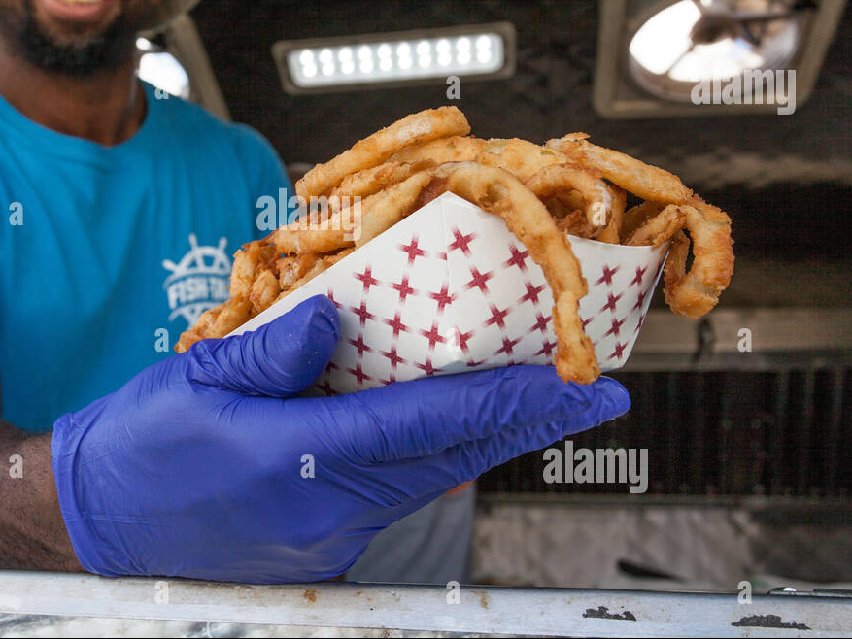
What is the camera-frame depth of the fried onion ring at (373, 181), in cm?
37.1
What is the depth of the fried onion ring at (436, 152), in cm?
37.3
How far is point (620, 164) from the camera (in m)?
0.369
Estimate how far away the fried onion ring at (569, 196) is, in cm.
34.1
